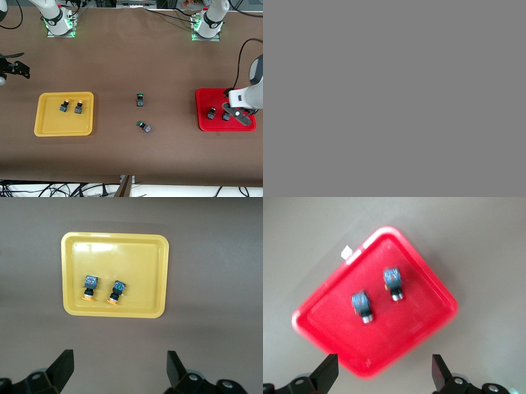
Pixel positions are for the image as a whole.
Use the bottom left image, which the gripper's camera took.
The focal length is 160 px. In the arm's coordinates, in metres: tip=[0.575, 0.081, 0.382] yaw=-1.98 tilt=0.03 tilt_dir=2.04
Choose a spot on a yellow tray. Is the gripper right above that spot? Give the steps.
Yellow tray: pixel (123, 254)
Spot straight below the gripper: (130, 297)
Offset right in the image ≈ -0.021 m
Offset up in the image ≈ 0.144 m
Image right, in the arm's axes = (cos(yaw), sin(yaw)) = (cos(-1.98), sin(-1.98)) = (-0.398, -0.917)
Image up, in the arm's axes = (-sin(yaw), cos(yaw)) = (0.917, -0.398)
Move = offset right × image right + offset up × image up = -0.021 × (-0.398, -0.917) + 0.144 × (0.917, -0.398) = (0.140, -0.038) m
Goal = tip + move = (0.575, 0.081) + (0.140, -0.038) = (0.715, 0.043) m
Distance to move = √(0.140² + (-0.038)²) = 0.145 m
Lined up (within 0.02 m)? 0.145 ≥ 0.02, so no
